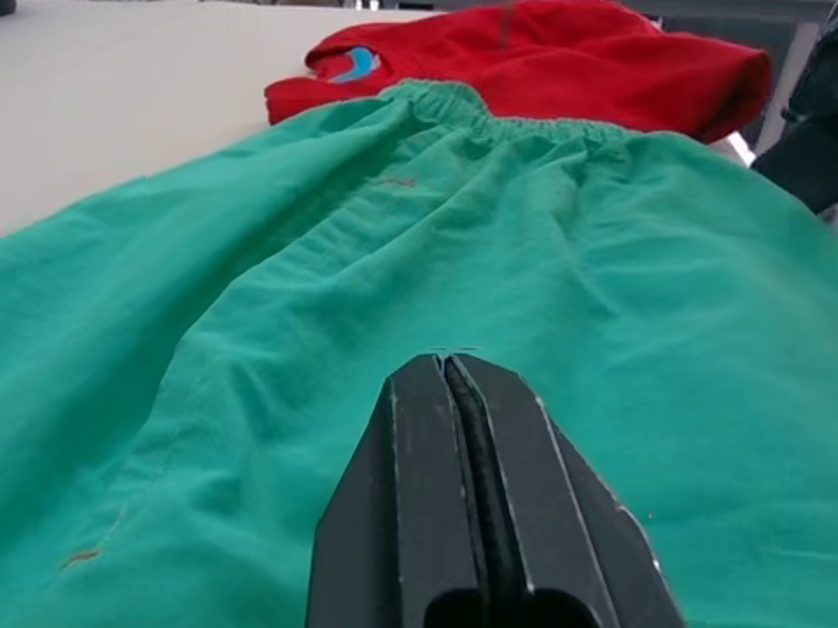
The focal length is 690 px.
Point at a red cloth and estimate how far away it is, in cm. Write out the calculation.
Pixel: (541, 58)
Edge pixels: (308, 55), (768, 76)
Size in the image = √((768 − 308)² + (76 − 55)²) = 460 px
Real size ≈ 24.6 cm
Depth = focal length × real size ÷ size in the image = 690 × 24.6 ÷ 460 = 36.9 cm
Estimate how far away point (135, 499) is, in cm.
11.1
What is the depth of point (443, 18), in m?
0.440
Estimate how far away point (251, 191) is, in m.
0.194
